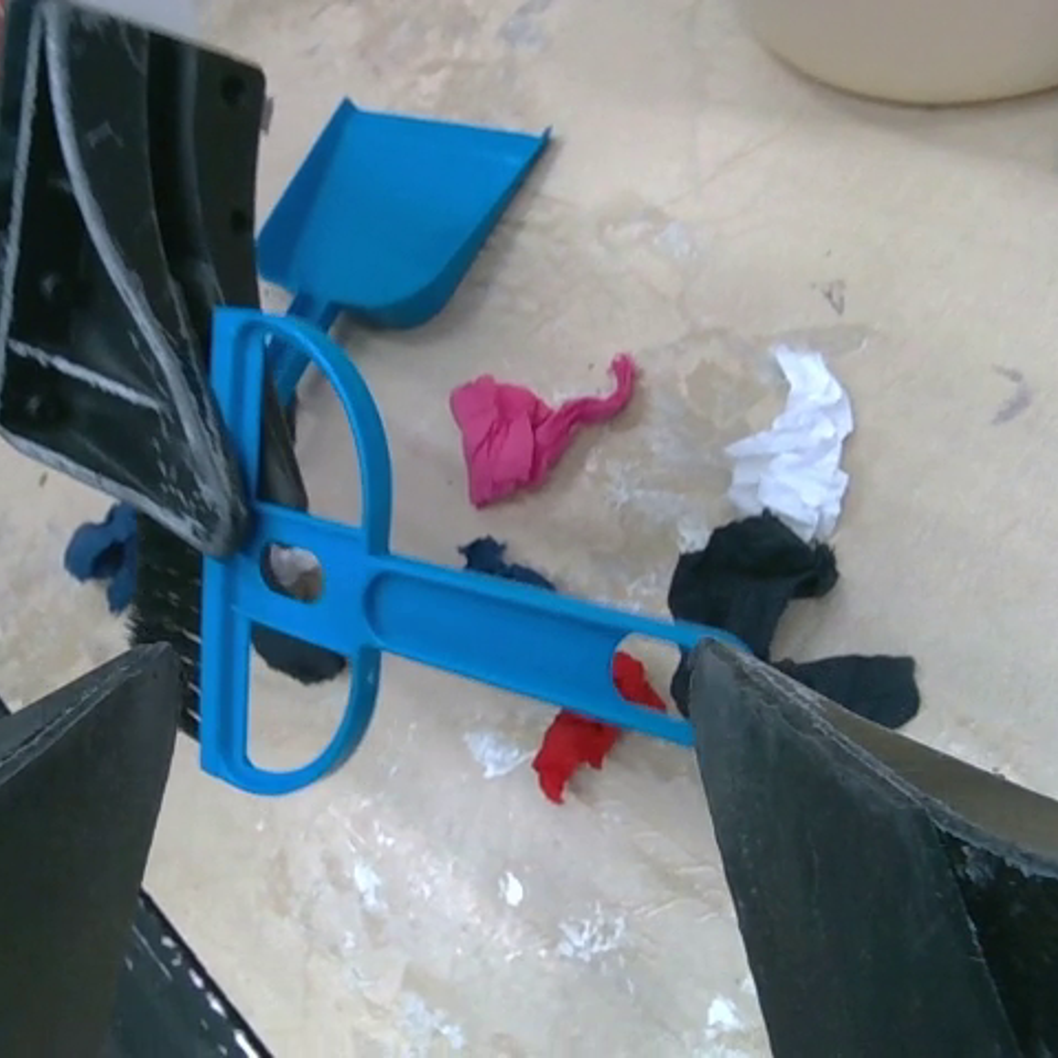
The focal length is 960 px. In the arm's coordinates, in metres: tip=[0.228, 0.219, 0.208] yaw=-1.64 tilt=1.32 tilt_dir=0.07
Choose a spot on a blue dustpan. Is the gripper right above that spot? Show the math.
Blue dustpan: at (402, 188)
Where the gripper would land: (722, 868)
Gap right in the image: about -0.101 m
Gap up in the image: about 0.314 m
Image right, in the arm's axes = (cos(yaw), sin(yaw)) = (cos(-1.64), sin(-1.64)) = (-0.069, -0.998)
Image up, in the arm's axes = (-sin(yaw), cos(yaw)) = (0.998, -0.069)
Move = gap right * image right + gap up * image up = -0.101 * (-0.069, -0.998) + 0.314 * (0.998, -0.069) = (0.320, 0.079) m
New position = tip + move = (0.228, 0.219) + (0.320, 0.079) = (0.548, 0.298) m
Distance to move = sqrt(0.320^2 + 0.079^2) = 0.330 m
Lined up (within 0.02 m)? 0.330 >= 0.02, so no
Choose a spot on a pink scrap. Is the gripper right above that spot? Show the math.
Pink scrap: at (519, 430)
Where the gripper would land: (722, 868)
Gap right in the image: about -0.047 m
Gap up in the image: about 0.157 m
Image right, in the arm's axes = (cos(yaw), sin(yaw)) = (cos(-1.64), sin(-1.64)) = (-0.069, -0.998)
Image up, in the arm's axes = (-sin(yaw), cos(yaw)) = (0.998, -0.069)
Move = gap right * image right + gap up * image up = -0.047 * (-0.069, -0.998) + 0.157 * (0.998, -0.069) = (0.160, 0.036) m
New position = tip + move = (0.228, 0.219) + (0.160, 0.036) = (0.388, 0.255) m
Distance to move = sqrt(0.160^2 + 0.036^2) = 0.164 m
Lined up (within 0.02 m)? 0.164 >= 0.02, so no
